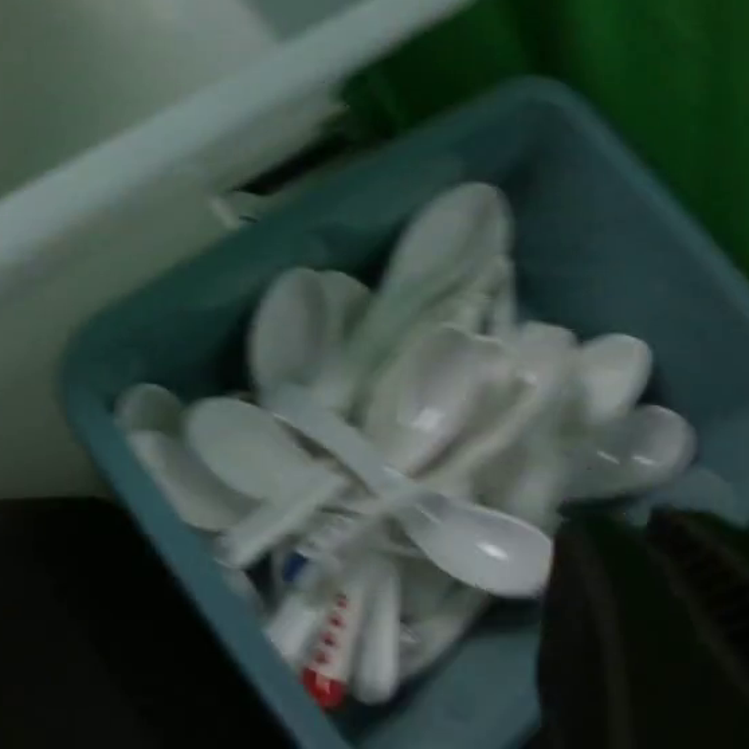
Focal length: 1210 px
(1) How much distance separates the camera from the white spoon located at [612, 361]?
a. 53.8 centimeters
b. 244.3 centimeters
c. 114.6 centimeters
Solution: a.
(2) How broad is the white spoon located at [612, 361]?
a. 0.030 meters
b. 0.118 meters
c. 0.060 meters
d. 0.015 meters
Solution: a.
